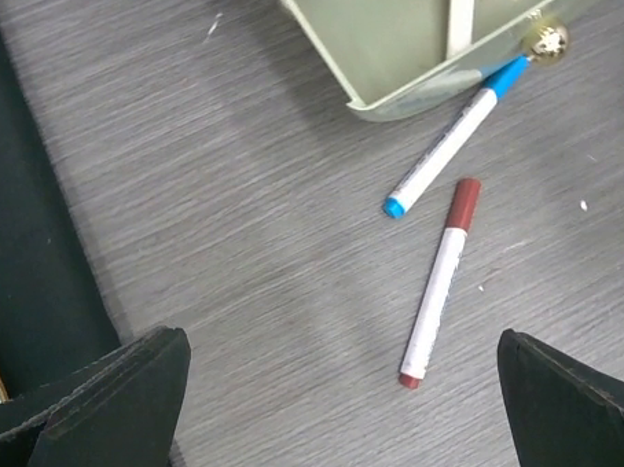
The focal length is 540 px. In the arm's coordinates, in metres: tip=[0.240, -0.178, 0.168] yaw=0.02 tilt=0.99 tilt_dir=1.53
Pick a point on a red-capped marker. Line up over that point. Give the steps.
Red-capped marker: pixel (425, 331)
Where the gripper would land: (323, 339)
Offset right in the picture ≈ 0.056 m
Offset up in the picture ≈ 0.005 m
Picture right, in the arm's axes = (cos(yaw), sin(yaw)) = (cos(0.02), sin(0.02)) = (1.000, 0.020)
Picture up, in the arm's axes = (-sin(yaw), cos(yaw)) = (-0.020, 1.000)
Move = offset right × picture right + offset up × picture up = 0.056 × (1.000, 0.020) + 0.005 × (-0.020, 1.000) = (0.056, 0.006) m
New position = tip + move = (0.240, -0.178) + (0.056, 0.006) = (0.296, -0.172) m
Distance to move = √(0.056² + 0.006²) = 0.056 m
Lined up already (within 0.02 m)? 0.056 ≥ 0.02, so no
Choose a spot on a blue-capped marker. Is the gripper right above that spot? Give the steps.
Blue-capped marker: pixel (415, 183)
Where the gripper would land: (323, 339)
Offset right in the picture ≈ 0.051 m
Offset up in the picture ≈ 0.087 m
Picture right, in the arm's axes = (cos(yaw), sin(yaw)) = (cos(0.02), sin(0.02)) = (1.000, 0.020)
Picture up, in the arm's axes = (-sin(yaw), cos(yaw)) = (-0.020, 1.000)
Move = offset right × picture right + offset up × picture up = 0.051 × (1.000, 0.020) + 0.087 × (-0.020, 1.000) = (0.049, 0.088) m
New position = tip + move = (0.240, -0.178) + (0.049, 0.088) = (0.289, -0.090) m
Distance to move = √(0.049² + 0.088²) = 0.101 m
Lined up (within 0.02 m)? 0.101 ≥ 0.02, so no
